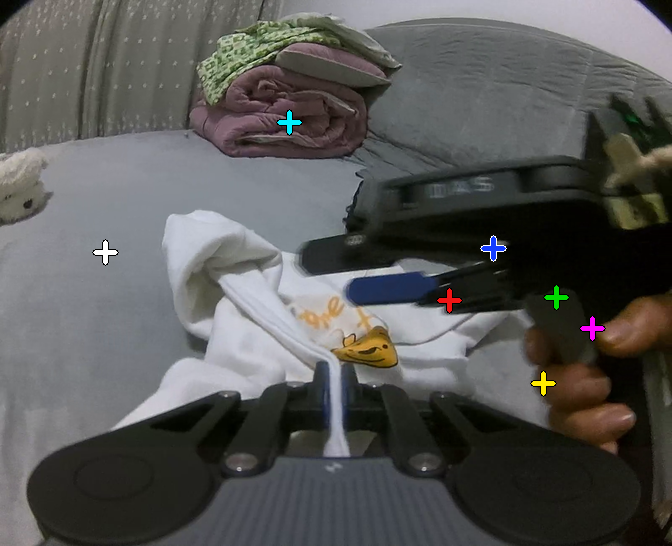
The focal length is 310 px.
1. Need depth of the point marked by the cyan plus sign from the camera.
815 mm
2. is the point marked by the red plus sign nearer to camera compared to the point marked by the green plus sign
no
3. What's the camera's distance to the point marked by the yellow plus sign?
118 mm
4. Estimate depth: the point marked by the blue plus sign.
103 mm
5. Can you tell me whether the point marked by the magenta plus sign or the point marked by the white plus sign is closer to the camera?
the point marked by the magenta plus sign
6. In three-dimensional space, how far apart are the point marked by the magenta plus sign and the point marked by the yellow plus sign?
35 mm
